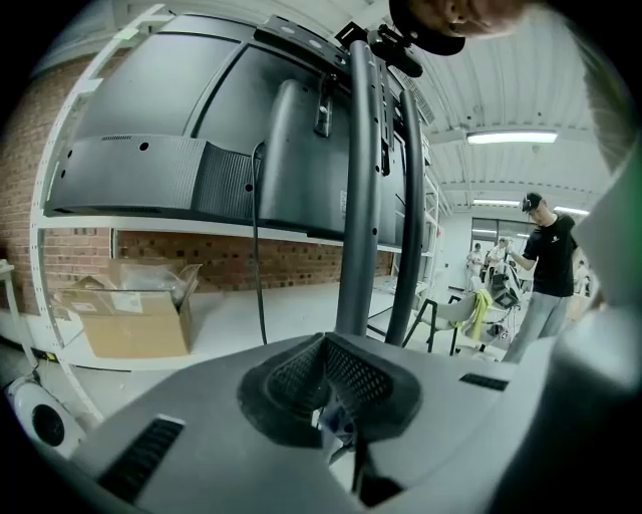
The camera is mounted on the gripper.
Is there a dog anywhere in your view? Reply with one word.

No

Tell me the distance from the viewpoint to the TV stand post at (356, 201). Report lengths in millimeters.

187

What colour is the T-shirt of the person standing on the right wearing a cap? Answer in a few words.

Black

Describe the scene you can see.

You are in a bright indoor workspace with a white ceiling, strip lights and a brick wall. The back of a large dark display is in front of you, beside dark upright poles and a white shelving frame, with an open cardboard box on the left. A person in a cap stands on the right near a chair, and more people are visible in the background.

